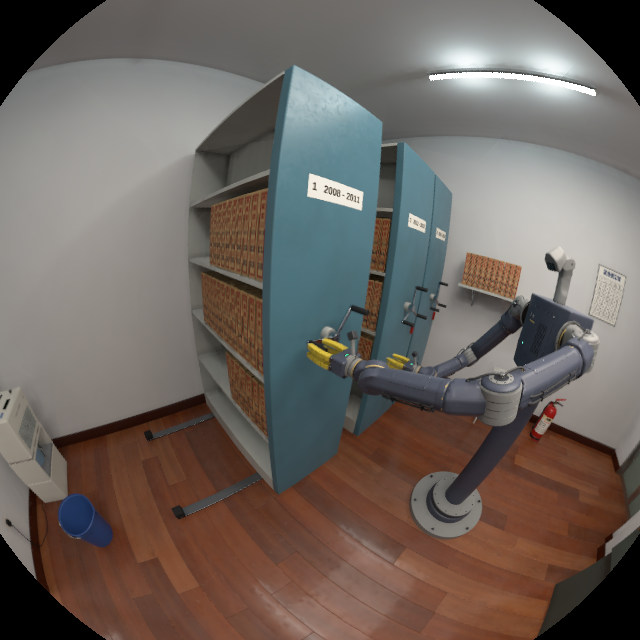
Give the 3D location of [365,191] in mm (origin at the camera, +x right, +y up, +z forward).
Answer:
(190, 535, 852)

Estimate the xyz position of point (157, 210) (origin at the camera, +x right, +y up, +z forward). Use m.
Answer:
(-1.069, 0.720, 1.143)

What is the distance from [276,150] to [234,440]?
1.690 metres

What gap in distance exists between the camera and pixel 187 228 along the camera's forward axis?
134.5 cm

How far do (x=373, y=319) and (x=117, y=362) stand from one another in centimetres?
181.7

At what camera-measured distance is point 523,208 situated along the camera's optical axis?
1426 mm

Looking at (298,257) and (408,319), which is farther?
(408,319)

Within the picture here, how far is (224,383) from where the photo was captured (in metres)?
1.352

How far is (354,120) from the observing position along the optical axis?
2.211 ft

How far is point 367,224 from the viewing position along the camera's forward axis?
0.927 metres

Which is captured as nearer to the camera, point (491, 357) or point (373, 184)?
point (373, 184)

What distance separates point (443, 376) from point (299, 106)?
1.314 m

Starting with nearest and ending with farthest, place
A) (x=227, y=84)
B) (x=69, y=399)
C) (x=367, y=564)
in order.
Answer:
(x=367, y=564)
(x=69, y=399)
(x=227, y=84)

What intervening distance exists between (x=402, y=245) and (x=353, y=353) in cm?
83.1

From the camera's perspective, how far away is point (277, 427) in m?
0.911

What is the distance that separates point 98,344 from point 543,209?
3827mm

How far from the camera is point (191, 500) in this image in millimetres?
956

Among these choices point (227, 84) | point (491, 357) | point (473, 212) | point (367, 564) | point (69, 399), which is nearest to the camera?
point (367, 564)

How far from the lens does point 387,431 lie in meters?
1.735

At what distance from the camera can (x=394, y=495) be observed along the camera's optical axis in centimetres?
115.4

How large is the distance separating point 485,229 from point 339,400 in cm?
212.3

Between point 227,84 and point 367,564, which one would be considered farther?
point 227,84

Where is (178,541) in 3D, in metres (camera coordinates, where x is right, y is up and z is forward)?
(-0.773, -1.209, 0.671)
